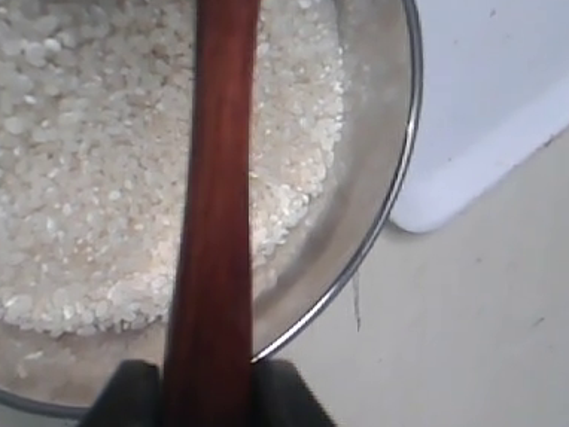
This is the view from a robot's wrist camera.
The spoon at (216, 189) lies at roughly 4 in from the camera.
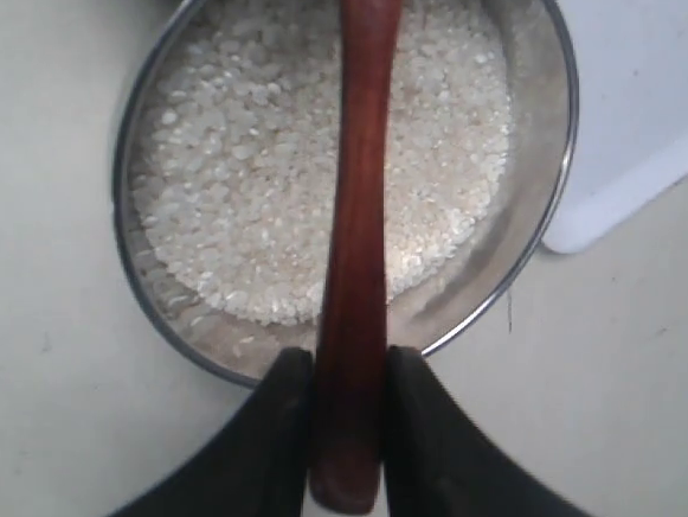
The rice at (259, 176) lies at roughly 7 in from the camera.
